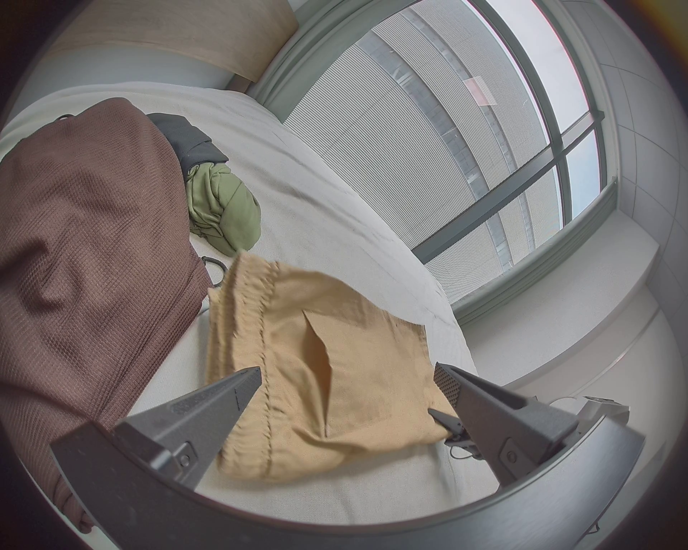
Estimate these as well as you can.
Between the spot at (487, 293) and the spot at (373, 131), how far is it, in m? 1.702 m
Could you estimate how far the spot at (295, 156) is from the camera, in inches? 21.9 in
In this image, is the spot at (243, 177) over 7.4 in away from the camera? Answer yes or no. yes
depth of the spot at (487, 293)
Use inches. 59.7 in
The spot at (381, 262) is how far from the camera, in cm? 57.6 cm
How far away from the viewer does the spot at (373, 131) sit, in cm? 92.1 cm
